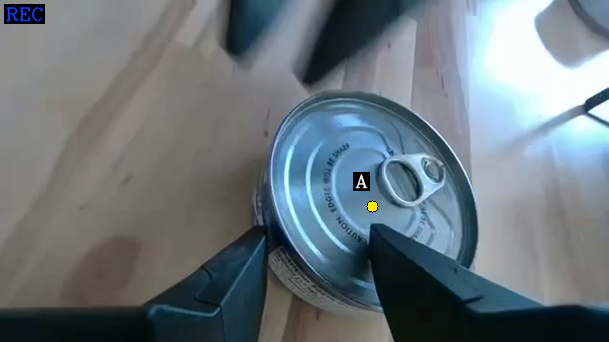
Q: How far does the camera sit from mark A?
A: around 112 millimeters
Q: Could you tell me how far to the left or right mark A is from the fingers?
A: right by 17 millimeters
